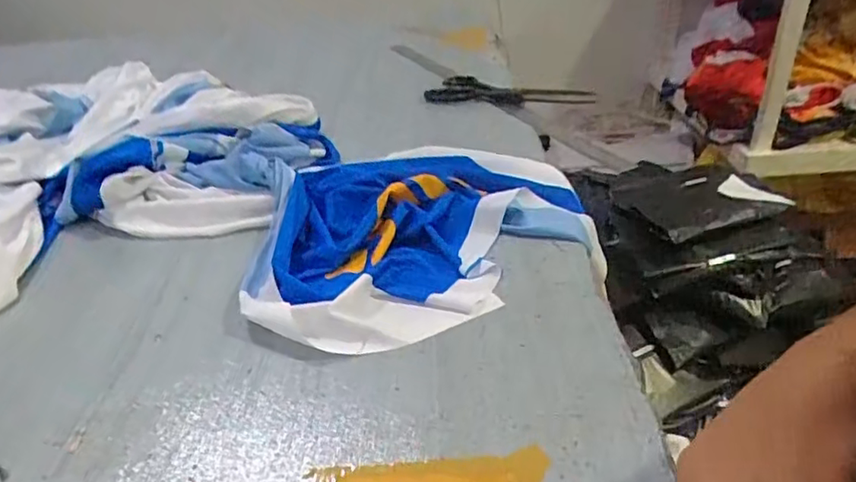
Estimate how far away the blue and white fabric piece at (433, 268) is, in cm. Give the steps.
Endpoints: (239, 291), (602, 250)
Actual span ≈ 35.3 cm
Apparent span = √((602 - 239)² + (291 - 250)²) = 365 px
Focal length ≈ 590 px
Distance from the camera = focal length · actual span / apparent span = 590 · 35.3 / 365 = 57.1 cm
